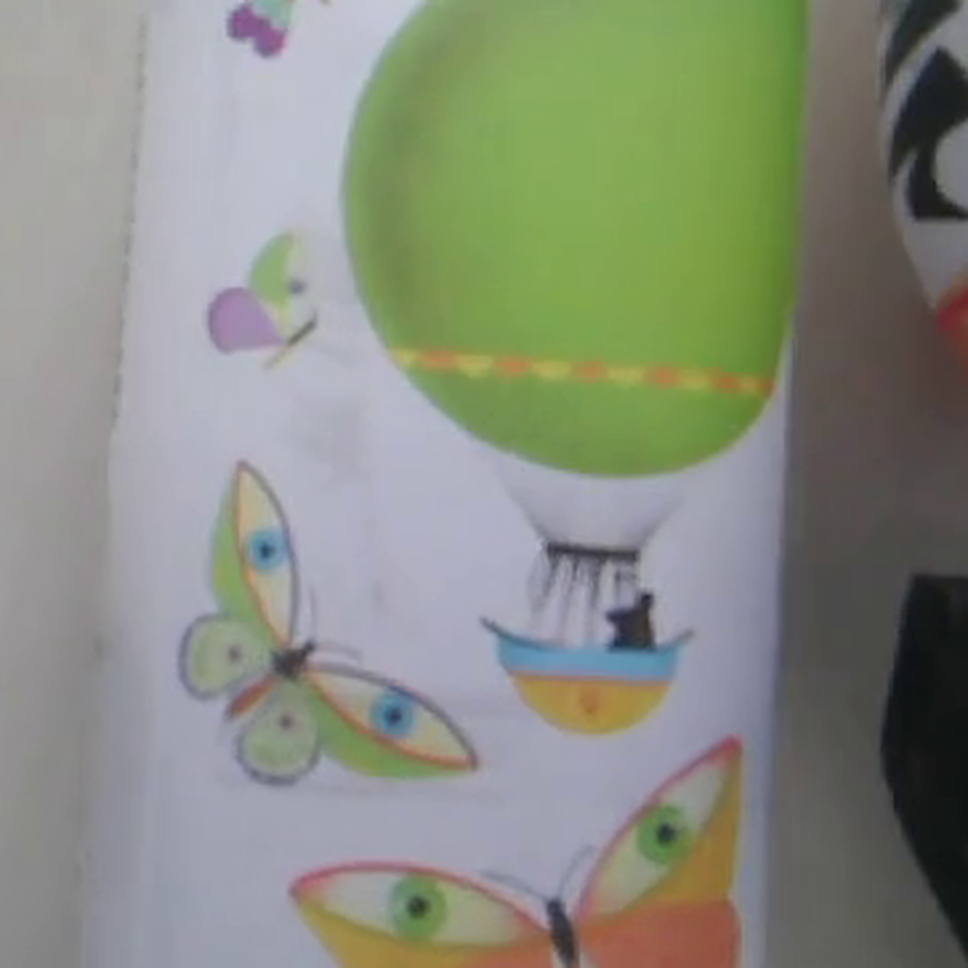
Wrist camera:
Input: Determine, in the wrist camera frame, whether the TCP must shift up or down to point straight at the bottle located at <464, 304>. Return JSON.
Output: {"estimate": "up"}
